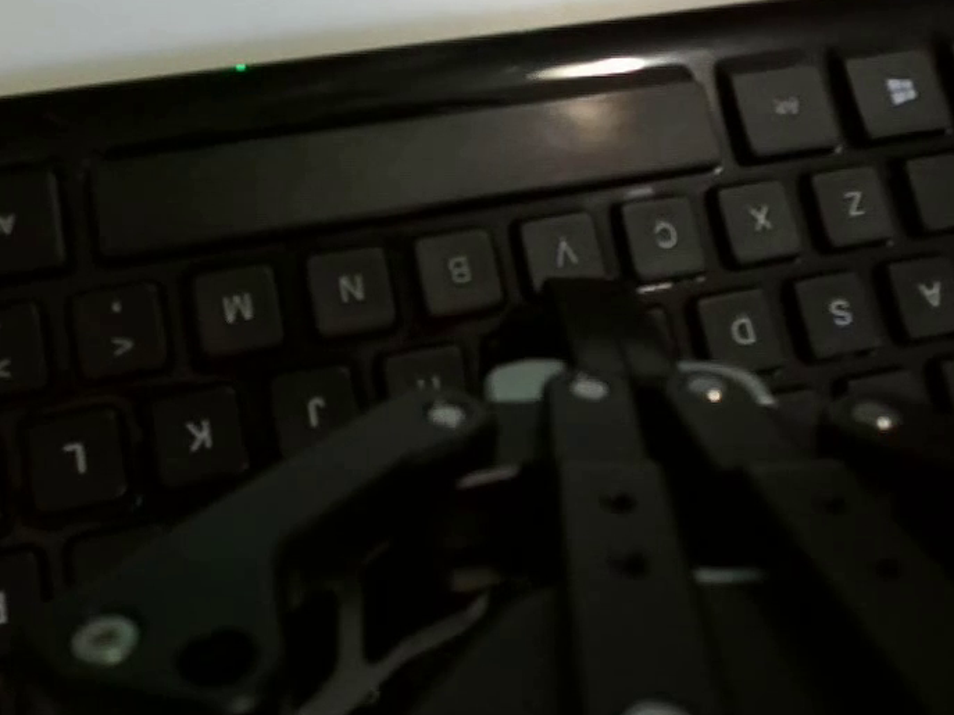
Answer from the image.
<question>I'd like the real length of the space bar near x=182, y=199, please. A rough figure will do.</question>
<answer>11 cm</answer>
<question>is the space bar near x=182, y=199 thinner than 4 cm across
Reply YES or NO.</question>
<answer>YES</answer>
